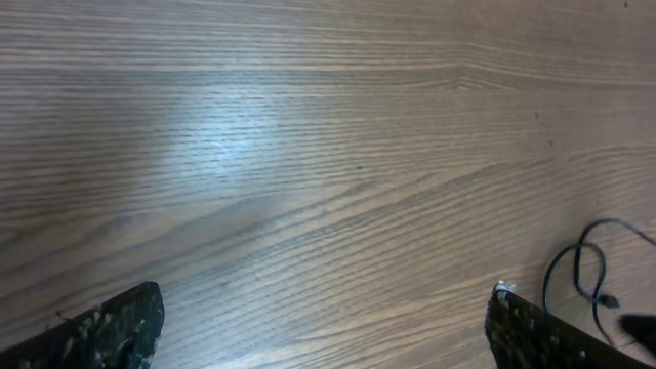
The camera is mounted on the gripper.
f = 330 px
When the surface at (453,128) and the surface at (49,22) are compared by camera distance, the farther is the surface at (453,128).
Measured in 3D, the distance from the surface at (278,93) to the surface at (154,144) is 9.4 centimeters.
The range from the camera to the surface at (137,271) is 21.9 centimeters.
